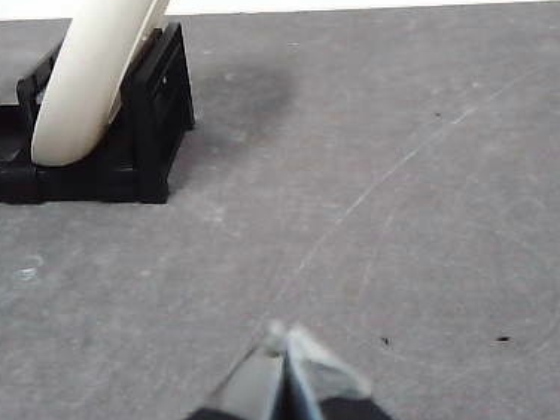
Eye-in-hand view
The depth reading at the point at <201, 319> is 32.3 cm.
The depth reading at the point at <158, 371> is 29.6 cm.
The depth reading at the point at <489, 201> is 39.4 cm.
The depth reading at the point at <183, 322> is 32.3 cm.
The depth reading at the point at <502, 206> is 39.0 cm.
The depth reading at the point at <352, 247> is 36.6 cm.
